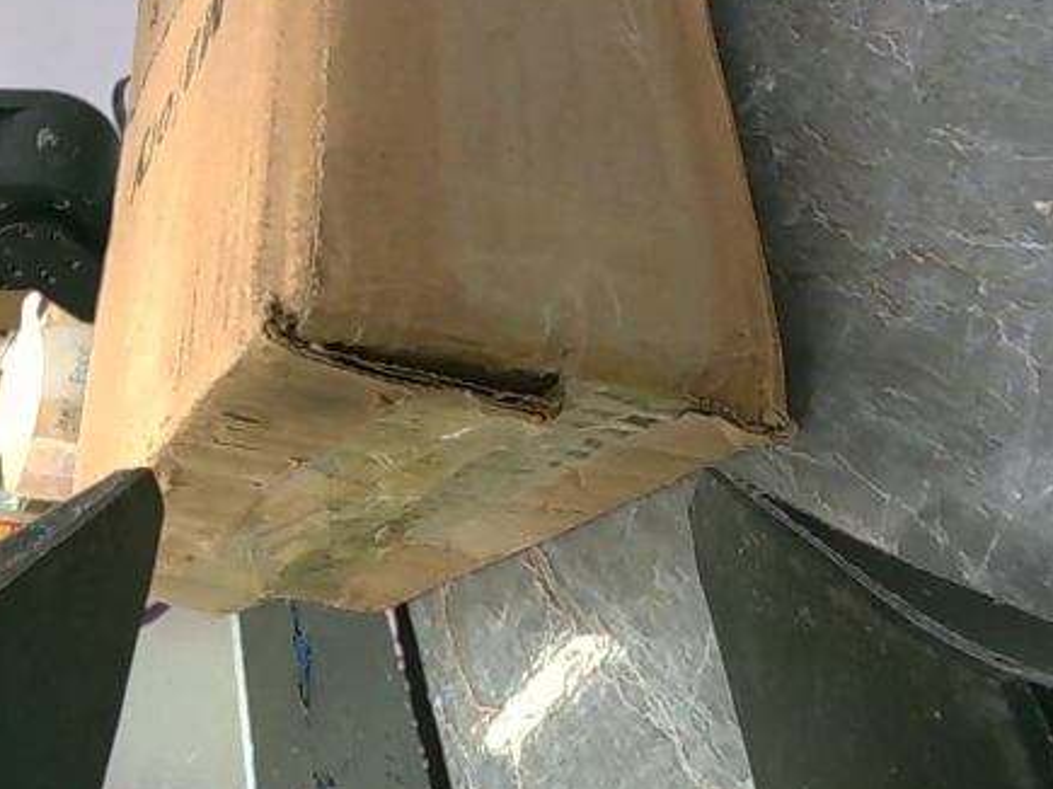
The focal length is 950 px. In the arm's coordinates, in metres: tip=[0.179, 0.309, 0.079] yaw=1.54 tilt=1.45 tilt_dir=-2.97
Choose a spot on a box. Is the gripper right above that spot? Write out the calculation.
Box: at (434, 306)
Spot straight below the gripper: (740, 551)
Gap right in the picture: about 0.021 m (as if seen from straight overhead; perspective puts the point's pixel left of the landing spot)
Gap up in the picture: about 0.019 m
Picture right, in the arm's axes = (cos(yaw), sin(yaw)) = (cos(1.54), sin(1.54)) = (0.031, 1.000)
Picture up, in the arm's axes = (-sin(yaw), cos(yaw)) = (-1.000, 0.031)
Move = gap right * picture right + gap up * picture up = 0.021 * (0.031, 1.000) + 0.019 * (-1.000, 0.031) = (-0.018, 0.022) m
Goal = tip + move = (0.179, 0.309) + (-0.018, 0.022) = (0.161, 0.331) m
Distance to move = sqrt((-0.018)^2 + 0.022^2) = 0.028 m
Lined up (within 0.02 m)? 0.028 >= 0.02, so no
